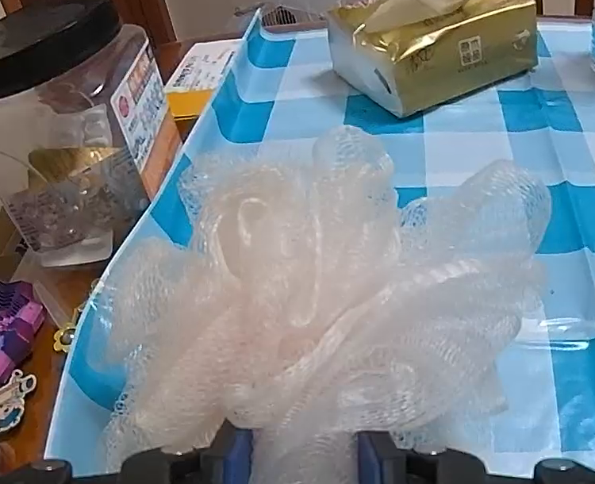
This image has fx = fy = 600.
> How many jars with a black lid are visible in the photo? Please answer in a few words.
One jar.
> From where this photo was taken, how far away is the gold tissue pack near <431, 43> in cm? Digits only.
36.9
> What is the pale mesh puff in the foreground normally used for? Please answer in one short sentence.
It is normally used for lathering soap and washing the body.
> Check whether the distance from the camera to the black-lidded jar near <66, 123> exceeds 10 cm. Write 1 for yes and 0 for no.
1
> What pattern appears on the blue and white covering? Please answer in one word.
Checkered
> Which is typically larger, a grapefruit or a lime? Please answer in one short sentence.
A grapefruit is typically larger than a lime.
